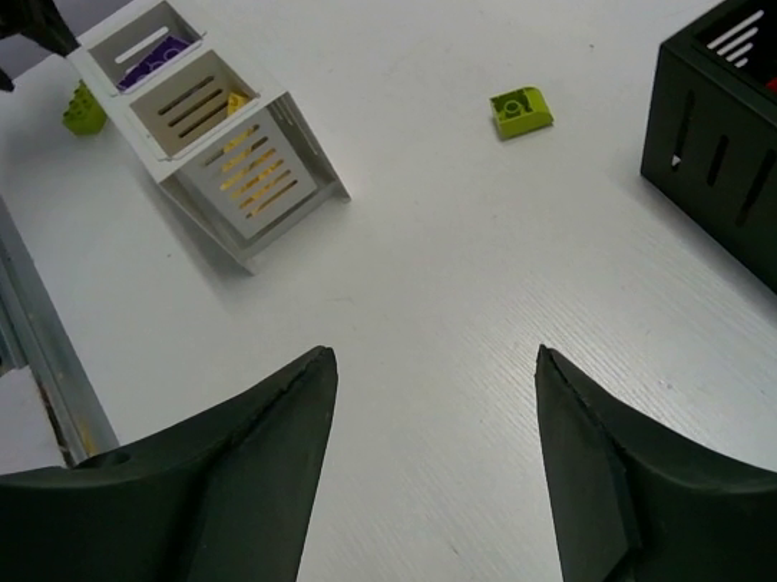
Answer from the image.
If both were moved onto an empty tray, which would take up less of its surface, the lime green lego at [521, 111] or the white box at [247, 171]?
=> The lime green lego
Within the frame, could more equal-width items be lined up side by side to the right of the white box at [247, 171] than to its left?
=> Yes
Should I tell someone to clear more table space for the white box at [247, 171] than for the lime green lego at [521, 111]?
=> Yes
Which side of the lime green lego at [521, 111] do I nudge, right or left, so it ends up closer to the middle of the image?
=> Right
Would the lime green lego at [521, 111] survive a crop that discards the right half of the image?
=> No
